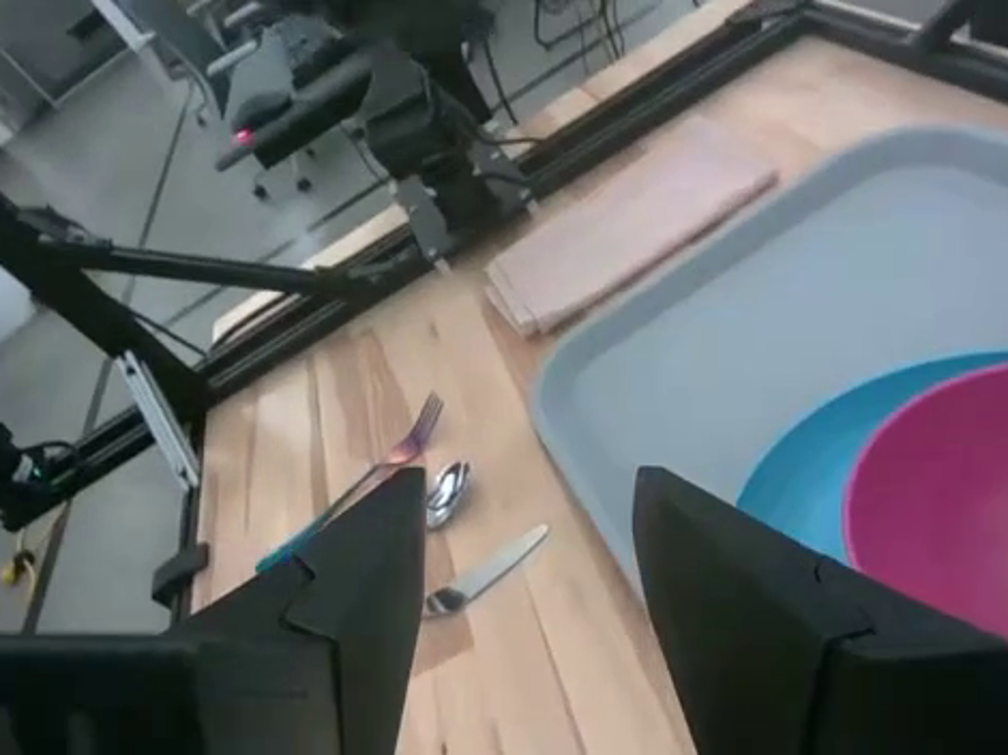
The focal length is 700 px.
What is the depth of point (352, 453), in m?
0.604
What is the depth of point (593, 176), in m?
0.708
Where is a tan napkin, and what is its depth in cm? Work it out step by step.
Pixel: (702, 172)
Edge pixels: (499, 309), (744, 141)
Size in the image = sqrt((744 - 499)**2 + (309 - 141)**2) = 297 px
True size ~ 26.5 cm
Depth = focal length * true size / size in the image = 700 * 26.5 / 297 = 62.5 cm
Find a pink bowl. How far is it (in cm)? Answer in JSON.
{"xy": [998, 487], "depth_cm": 30.5}
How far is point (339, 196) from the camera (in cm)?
295.6
